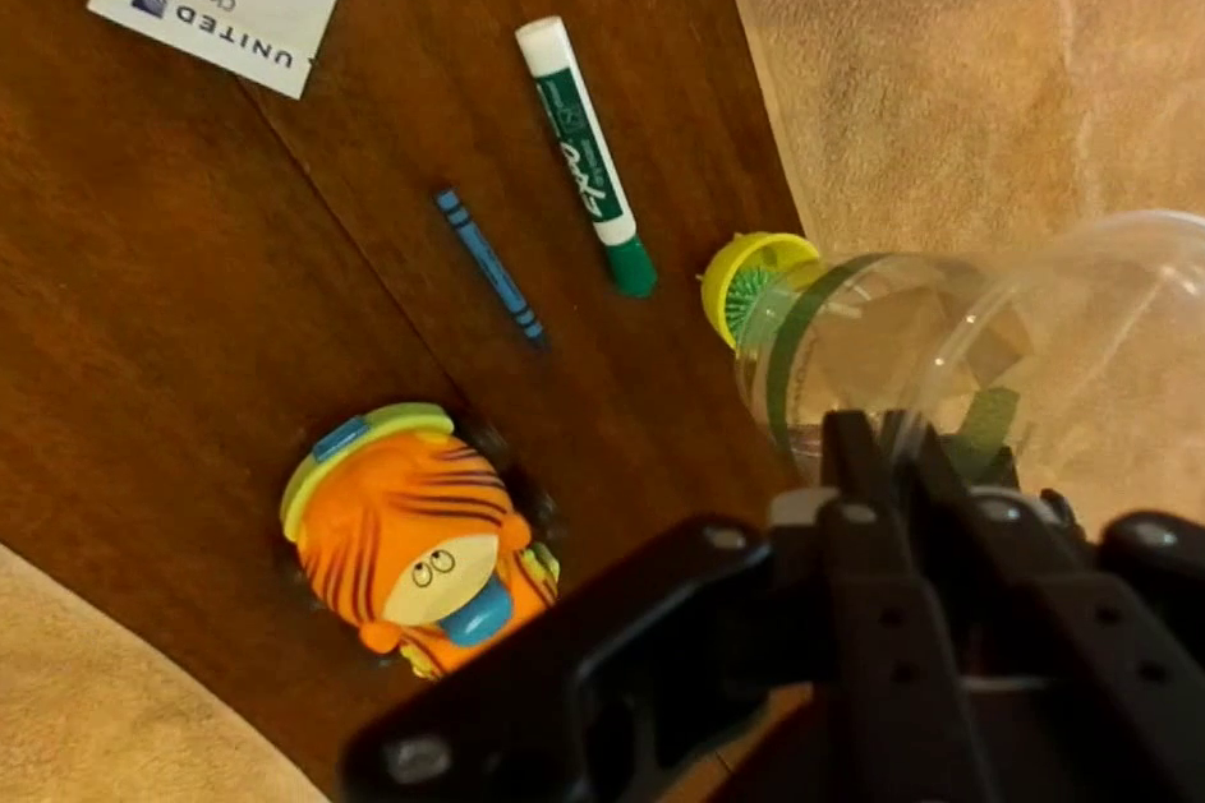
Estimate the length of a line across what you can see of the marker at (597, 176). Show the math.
Actual size ≈ 12.1 cm
Endpoints: (535, 20), (646, 297)
Size in the image = √((646 - 535)² + (297 - 20)²) = 298 px
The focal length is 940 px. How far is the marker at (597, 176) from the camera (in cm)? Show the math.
Distance from the camera = focal length · actual size / size in the image = 940 · 12.1 / 298 = 38.2 cm
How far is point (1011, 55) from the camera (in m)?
0.487
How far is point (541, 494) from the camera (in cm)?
42.2
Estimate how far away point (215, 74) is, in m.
0.314
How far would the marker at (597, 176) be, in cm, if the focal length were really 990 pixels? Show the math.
Distance from the camera = focal length · actual size / size in the image = 990 · 12.1 / 298 = 40.2 cm
